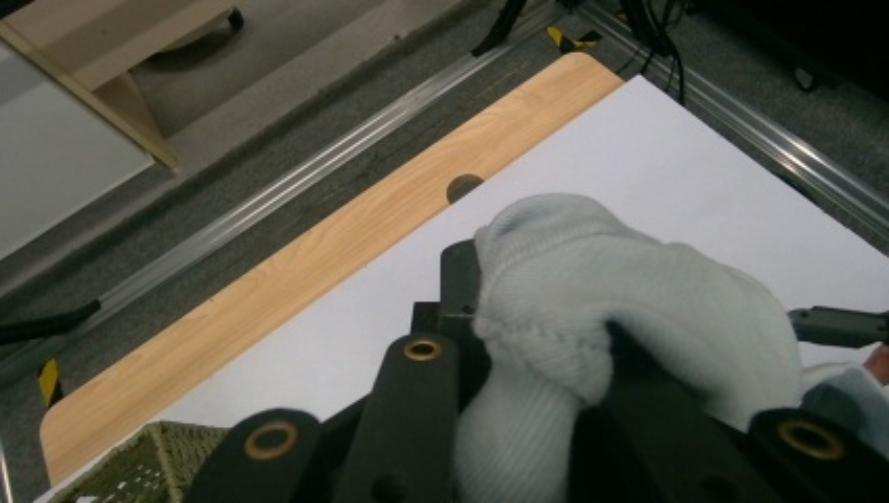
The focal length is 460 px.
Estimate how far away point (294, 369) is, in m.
0.465
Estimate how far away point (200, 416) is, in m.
0.462
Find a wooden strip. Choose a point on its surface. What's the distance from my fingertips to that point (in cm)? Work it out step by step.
Where the fingertips would meet: pixel (483, 281), depth: about 11.4 cm
Wooden strip: pixel (135, 390), depth: about 50.5 cm
Forward = object depth - fingertip depth = 50.5 - 11.4 = 39.1 cm
Right of the fingertips: about -35.6 cm
Down from the fingertips: about 14.8 cm
Total distance = sqrt(forward^2 + right^2 + down^2) = sqrt(39.1^2 + (-35.6)^2 + 14.8^2) = 54.9 cm
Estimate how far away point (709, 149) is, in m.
0.490
